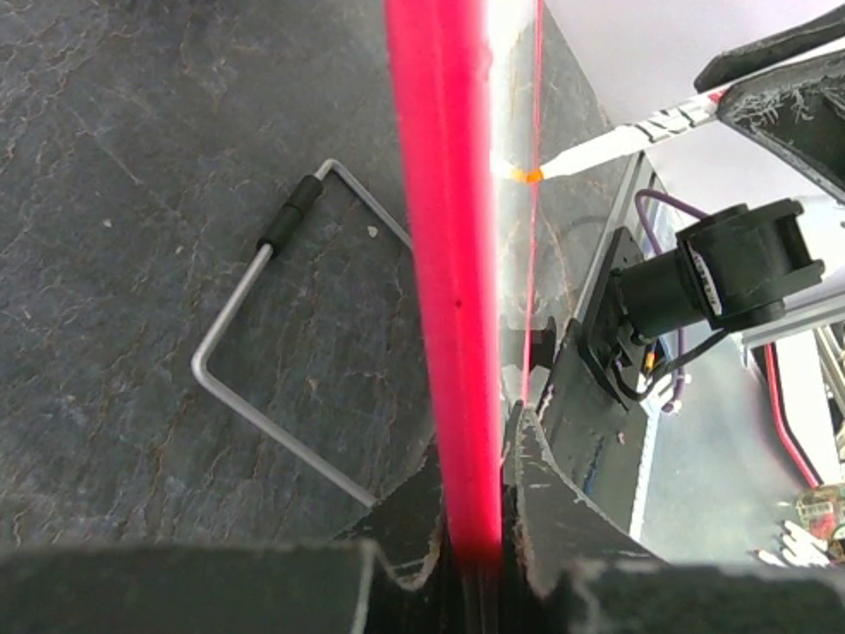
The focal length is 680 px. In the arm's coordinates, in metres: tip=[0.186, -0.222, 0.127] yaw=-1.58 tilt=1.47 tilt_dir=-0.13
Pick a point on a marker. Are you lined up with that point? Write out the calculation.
Marker: pixel (675, 121)
Going straight down, the gripper lands at: (192, 530)
Gap right in the image ≈ 0.055 m
Gap up in the image ≈ 0.119 m
Image right, in the arm's axes = (cos(yaw), sin(yaw)) = (cos(-1.58), sin(-1.58)) = (-0.009, -1.000)
Image up, in the arm's axes = (-sin(yaw), cos(yaw)) = (1.000, -0.009)
Move = gap right * image right + gap up * image up = 0.055 * (-0.009, -1.000) + 0.119 * (1.000, -0.009) = (0.119, -0.056) m
New position = tip + move = (0.186, -0.222) + (0.119, -0.056) = (0.305, -0.278) m
Length of the move = sqrt(0.119^2 + (-0.056)^2) = 0.132 m
Lined up (within 0.02 m)? 0.132 >= 0.02, so no
